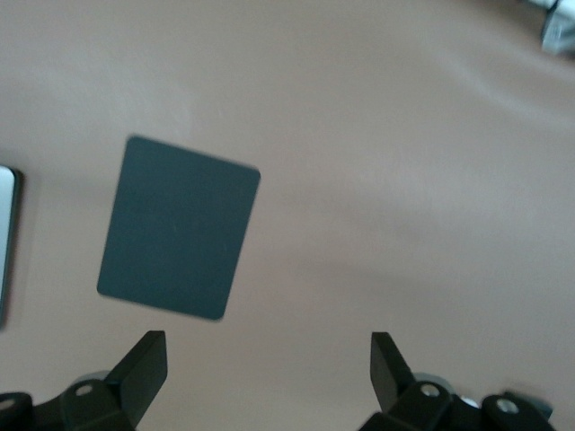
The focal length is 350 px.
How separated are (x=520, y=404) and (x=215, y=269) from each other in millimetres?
388

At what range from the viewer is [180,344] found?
46.4cm

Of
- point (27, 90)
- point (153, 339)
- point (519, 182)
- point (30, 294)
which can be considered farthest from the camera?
point (519, 182)

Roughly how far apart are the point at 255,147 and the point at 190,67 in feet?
0.388

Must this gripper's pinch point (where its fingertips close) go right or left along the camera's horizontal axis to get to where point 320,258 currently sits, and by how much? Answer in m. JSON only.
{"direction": "right", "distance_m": 0.050}

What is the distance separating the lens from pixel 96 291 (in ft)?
1.447

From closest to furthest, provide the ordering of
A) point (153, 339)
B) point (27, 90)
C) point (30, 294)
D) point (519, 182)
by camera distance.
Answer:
1. point (153, 339)
2. point (27, 90)
3. point (30, 294)
4. point (519, 182)

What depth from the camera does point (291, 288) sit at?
1.522 feet

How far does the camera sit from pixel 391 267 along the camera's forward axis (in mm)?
471

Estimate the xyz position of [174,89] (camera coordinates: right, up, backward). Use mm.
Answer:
(-136, 153, -406)

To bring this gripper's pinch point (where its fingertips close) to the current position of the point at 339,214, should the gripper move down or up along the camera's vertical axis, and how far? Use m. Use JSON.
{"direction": "up", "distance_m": 0.069}

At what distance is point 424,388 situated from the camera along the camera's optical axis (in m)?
0.106

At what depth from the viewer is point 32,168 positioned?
408 mm

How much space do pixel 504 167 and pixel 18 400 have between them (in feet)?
1.726

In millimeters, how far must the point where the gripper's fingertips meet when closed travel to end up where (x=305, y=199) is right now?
294

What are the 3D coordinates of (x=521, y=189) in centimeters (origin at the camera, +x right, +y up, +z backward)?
(31.3, 4.1, -46.8)

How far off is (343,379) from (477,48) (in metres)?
0.474

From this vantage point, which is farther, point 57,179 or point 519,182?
point 519,182

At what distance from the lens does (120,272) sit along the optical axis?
439 millimetres

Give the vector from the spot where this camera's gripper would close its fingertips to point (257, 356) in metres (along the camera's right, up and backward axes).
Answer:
(-0.035, -0.126, -0.313)

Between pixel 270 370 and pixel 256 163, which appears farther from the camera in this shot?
pixel 270 370

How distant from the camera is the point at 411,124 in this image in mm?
439

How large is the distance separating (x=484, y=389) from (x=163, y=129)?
1.918ft

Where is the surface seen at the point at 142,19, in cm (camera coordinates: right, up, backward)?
(-16.7, 22.6, -39.0)

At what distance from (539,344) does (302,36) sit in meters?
0.549

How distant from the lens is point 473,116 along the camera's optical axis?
44.4 centimetres

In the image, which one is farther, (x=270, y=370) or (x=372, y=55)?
(x=270, y=370)
